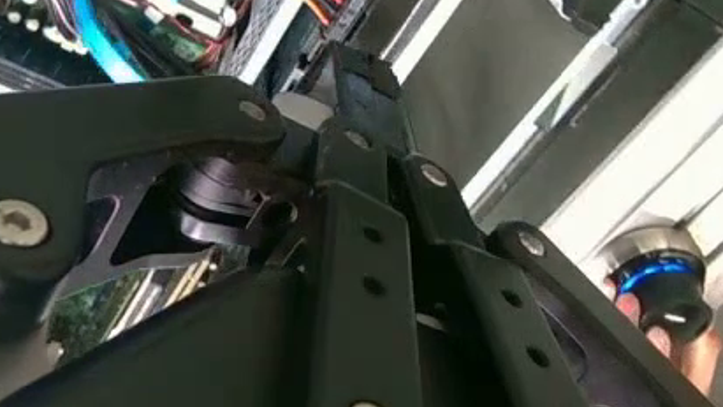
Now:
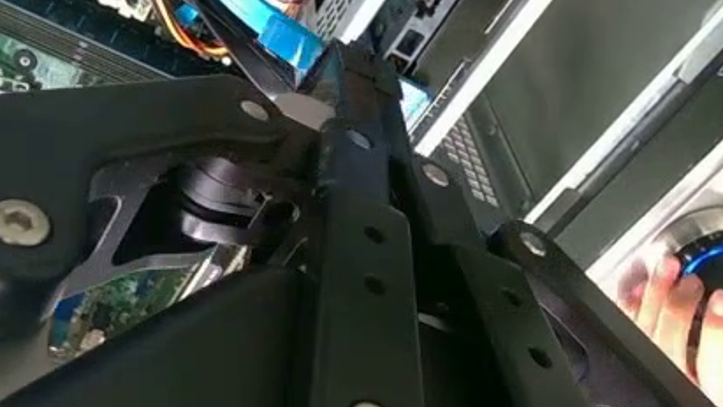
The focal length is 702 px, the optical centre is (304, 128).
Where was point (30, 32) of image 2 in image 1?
out of view
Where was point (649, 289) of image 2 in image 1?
hidden
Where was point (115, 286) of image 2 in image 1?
[74, 300]
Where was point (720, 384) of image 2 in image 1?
hidden
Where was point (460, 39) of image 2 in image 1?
hidden
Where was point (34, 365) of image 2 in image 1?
on the gripper
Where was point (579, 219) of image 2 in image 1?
hidden
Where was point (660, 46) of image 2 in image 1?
[539, 92]
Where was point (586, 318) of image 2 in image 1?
on the gripper
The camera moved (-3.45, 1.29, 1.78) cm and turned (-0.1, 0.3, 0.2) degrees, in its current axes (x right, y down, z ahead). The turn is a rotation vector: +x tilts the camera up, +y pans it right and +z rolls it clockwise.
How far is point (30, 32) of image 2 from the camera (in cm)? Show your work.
In image 1: out of view, so can't triangulate
Estimated depth ≈ 33.1 cm
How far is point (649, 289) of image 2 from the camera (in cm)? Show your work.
In image 1: hidden, so can't triangulate
Estimated depth ≈ 43.6 cm
